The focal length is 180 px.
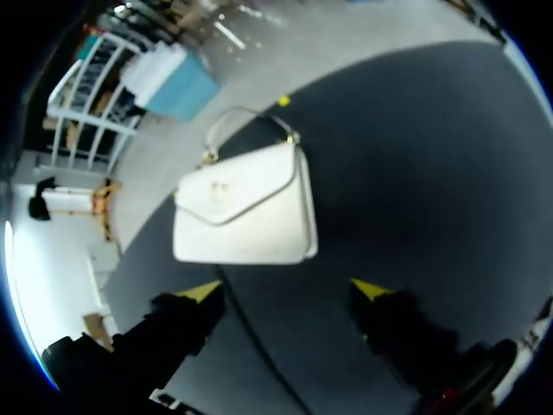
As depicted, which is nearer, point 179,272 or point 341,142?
point 341,142

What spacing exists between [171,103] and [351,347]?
1.758 meters

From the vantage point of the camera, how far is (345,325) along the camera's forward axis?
8.08 inches

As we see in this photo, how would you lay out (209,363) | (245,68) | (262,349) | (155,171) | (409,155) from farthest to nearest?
(155,171) → (245,68) → (209,363) → (262,349) → (409,155)

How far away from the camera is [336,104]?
22.3cm

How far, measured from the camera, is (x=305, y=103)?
240mm

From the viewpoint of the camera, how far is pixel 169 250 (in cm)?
33.3

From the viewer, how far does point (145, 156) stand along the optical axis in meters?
1.699

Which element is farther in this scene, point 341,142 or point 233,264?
point 233,264

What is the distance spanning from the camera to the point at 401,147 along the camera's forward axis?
191 millimetres

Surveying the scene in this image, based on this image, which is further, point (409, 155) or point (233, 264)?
point (233, 264)

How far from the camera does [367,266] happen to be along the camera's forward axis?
0.202 metres

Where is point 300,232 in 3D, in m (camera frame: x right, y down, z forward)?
(0.014, 0.016, 0.173)

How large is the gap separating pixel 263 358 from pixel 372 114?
1.374 ft

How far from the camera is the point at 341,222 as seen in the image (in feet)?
0.713

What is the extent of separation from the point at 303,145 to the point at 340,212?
10.3 centimetres

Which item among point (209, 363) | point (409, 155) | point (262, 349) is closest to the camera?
point (409, 155)

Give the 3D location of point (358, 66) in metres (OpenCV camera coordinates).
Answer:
(0.120, -0.243, 0.210)

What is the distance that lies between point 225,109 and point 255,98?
0.274 metres

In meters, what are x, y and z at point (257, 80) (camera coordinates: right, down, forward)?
(-0.217, -1.078, 1.185)

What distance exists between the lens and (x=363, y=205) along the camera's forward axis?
0.684ft

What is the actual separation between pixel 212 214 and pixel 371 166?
20.2cm

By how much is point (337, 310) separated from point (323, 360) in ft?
0.310
